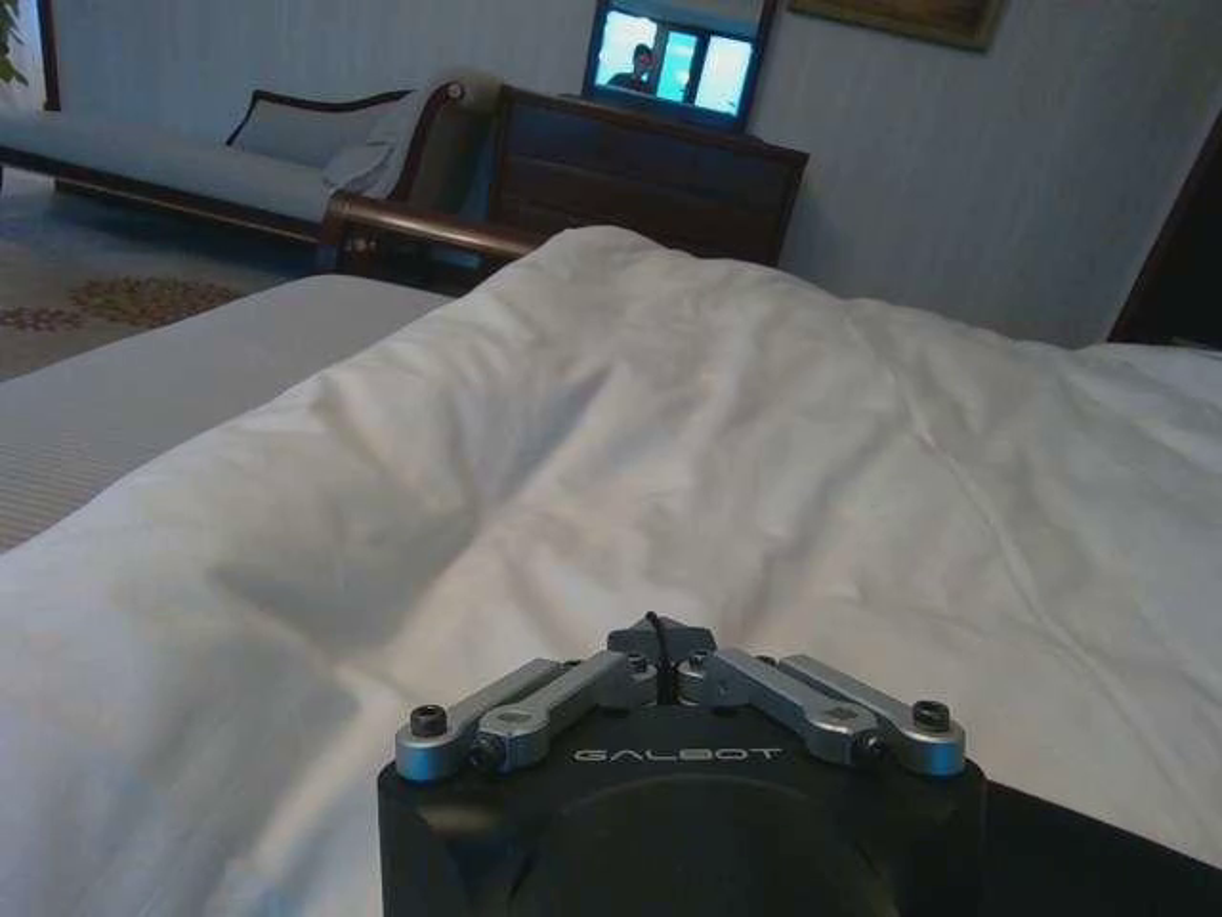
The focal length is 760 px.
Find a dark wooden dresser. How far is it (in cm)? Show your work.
Position in the image: (579, 163)
Edge pixels: (496, 155), (791, 208)
Size in the image = √((791 − 496)² + (208 − 155)²) = 300 px
Real size ≈ 111.9 cm
Distance from the camera = focal length × real size ÷ size in the image = 760 × 111.9 ÷ 300 = 283.5 cm
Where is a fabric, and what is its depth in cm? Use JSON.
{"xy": [969, 516], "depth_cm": 51.5}
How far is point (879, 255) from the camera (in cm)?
329.3
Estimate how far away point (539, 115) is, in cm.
275.1
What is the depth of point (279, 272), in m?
3.00
